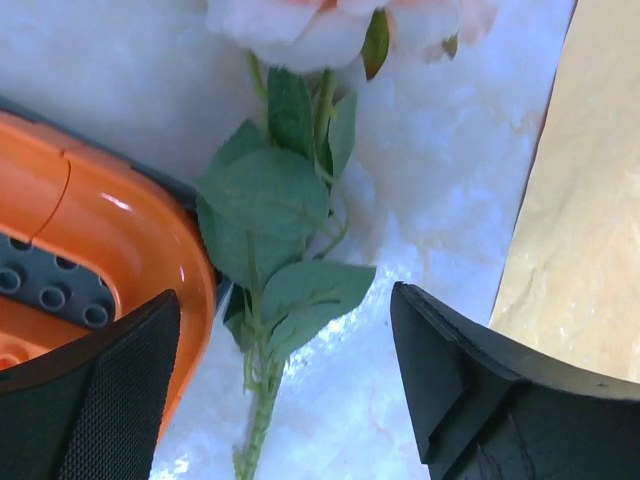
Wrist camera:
Prompt: So how far is point (295,302) from point (35,431)? In mm, please. No need to be exact. Format: JSON
Response: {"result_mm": 95}

Prompt: Depth of point (295,302) from the viewer? In mm, please. No need to be exact. Format: JSON
Response: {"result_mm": 149}

Prompt: What distance is point (201,349) from the camera at? In mm, please. No need to be exact. Format: JSON
Response: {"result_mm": 141}

Prompt: What's farther from the viewpoint: point (182,179) or point (275,440)? Format: JSON
Response: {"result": "point (275,440)"}

Prompt: distance from camera to point (525,200)? In mm, please. No need to be exact. Format: JSON
Response: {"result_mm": 174}

Prompt: I want to know how far point (268,263) is from the camera. In mm, please. No need to be exact. Format: JSON
Response: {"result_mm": 140}

Prompt: How far into the scene is point (35,431), counting from the camera? In mm, please. No need to be exact. Format: JSON
Response: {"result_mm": 61}

Prompt: how far apart point (201,349) and point (268,263)
In mm, please. No need to be exact. Format: JSON
Response: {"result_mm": 36}

